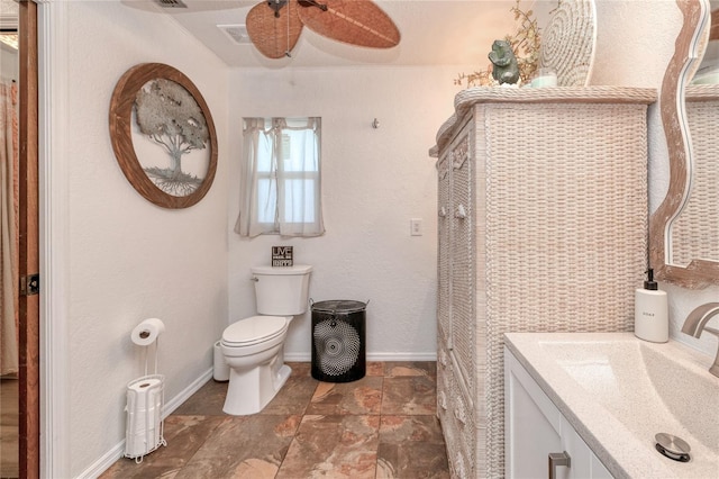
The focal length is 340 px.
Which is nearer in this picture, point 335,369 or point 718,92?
point 718,92

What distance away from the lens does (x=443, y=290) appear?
175 centimetres

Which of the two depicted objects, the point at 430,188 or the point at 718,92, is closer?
the point at 718,92

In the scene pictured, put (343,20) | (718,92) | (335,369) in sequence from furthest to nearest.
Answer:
(335,369)
(343,20)
(718,92)

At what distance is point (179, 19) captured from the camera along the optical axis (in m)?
2.09

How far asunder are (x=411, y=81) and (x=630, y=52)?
1713 millimetres

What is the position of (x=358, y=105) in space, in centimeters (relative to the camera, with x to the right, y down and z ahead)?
(0, -107, 273)

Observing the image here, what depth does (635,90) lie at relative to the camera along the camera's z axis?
3.38ft

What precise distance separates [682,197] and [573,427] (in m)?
0.73

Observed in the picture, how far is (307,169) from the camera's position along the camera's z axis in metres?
2.72

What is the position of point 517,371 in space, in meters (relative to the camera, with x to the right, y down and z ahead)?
(0.43, 0.36, 0.94)

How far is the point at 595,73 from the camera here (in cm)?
138

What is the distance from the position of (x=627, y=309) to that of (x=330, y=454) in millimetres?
1416

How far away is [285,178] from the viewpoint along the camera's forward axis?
272cm

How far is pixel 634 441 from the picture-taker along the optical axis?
1.73 feet

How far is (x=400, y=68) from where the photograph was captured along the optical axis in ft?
8.82

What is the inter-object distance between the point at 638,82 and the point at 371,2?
3.77 feet

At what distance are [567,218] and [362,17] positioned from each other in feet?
4.52

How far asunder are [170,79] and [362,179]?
4.68 ft

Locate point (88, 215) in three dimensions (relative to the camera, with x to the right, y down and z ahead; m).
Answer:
(-1.21, -0.11, 1.53)

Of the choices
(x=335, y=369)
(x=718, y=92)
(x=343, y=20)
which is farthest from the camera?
(x=335, y=369)

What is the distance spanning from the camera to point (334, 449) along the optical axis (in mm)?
1716

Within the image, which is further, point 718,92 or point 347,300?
point 347,300
